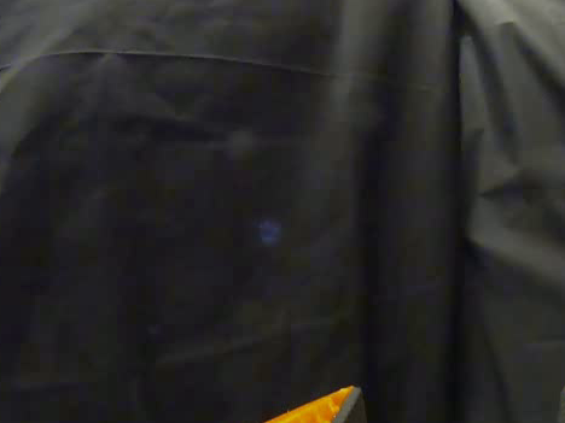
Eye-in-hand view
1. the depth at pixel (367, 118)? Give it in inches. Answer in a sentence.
Pixel (367, 118) appears at a camera distance of 20.8 in.
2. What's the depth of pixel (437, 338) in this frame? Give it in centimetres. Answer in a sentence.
Looking through the camera, pixel (437, 338) is about 55.7 cm away.
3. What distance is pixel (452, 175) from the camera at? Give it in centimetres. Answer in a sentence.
Pixel (452, 175) has a depth from the camera of 62.1 cm.
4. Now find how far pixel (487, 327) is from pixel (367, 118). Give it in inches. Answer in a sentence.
Going straight from pixel (367, 118) to pixel (487, 327) covers 19.2 in.
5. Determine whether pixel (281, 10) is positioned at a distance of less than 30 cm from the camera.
No.
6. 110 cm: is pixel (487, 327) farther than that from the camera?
No.
